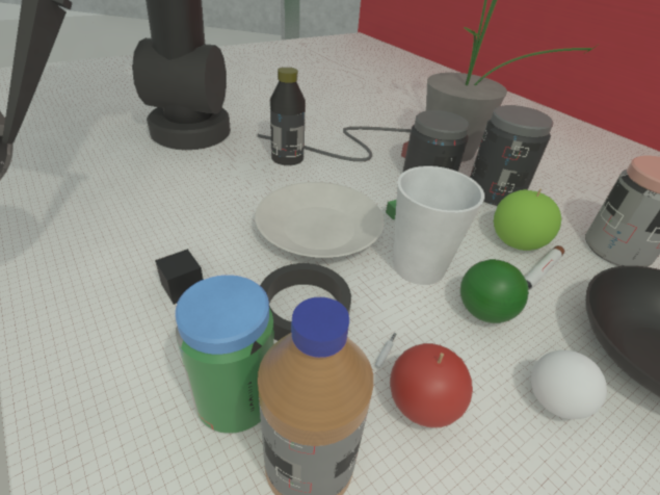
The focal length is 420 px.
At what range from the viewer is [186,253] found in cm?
44.5

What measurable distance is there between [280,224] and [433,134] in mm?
255

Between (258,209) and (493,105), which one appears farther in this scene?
(493,105)

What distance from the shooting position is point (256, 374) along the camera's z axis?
0.295 metres

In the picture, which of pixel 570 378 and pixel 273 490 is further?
pixel 570 378

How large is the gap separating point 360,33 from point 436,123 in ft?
3.139

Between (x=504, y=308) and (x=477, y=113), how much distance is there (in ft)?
1.224

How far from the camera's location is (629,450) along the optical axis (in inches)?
13.63

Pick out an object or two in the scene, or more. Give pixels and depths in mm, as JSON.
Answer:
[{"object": "marker", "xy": [544, 266], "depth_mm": 500}, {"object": "jar", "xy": [225, 348], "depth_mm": 265}, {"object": "cup", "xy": [428, 227], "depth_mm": 419}, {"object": "bottle", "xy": [287, 119], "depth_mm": 626}]

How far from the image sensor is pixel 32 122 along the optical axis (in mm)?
735

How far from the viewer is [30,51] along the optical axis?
0.963 ft

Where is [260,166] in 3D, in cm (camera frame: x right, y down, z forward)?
(-11.2, -12.9, 66.8)

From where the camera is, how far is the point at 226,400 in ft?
0.980

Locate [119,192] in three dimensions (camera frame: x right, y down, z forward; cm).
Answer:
(-29.7, -7.7, 58.5)

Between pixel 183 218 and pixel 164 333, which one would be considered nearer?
pixel 164 333

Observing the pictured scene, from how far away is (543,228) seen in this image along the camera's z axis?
1.631 feet

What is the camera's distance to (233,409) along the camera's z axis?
0.307 metres

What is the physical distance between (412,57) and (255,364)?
1.161 meters
